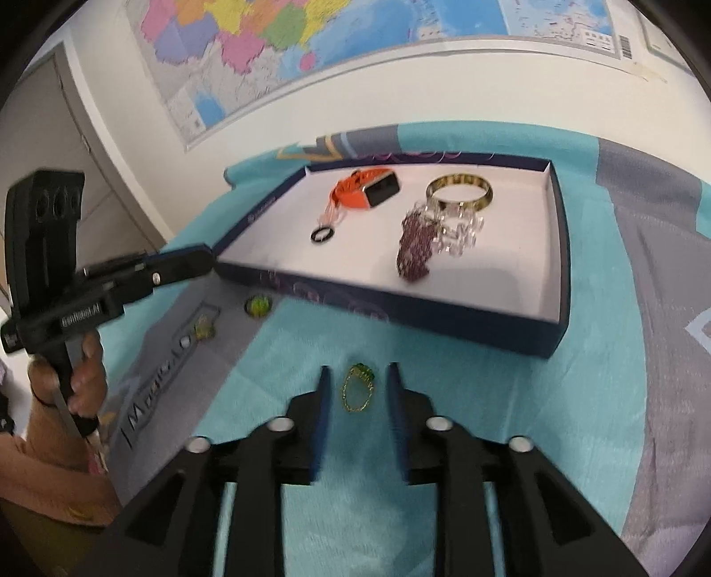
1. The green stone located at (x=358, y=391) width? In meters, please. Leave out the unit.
0.017
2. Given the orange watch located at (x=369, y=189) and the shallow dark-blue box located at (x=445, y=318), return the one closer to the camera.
shallow dark-blue box
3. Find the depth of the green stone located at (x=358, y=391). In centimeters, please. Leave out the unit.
13.9
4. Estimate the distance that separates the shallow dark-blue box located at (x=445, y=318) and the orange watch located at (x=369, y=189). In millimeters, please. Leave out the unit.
158
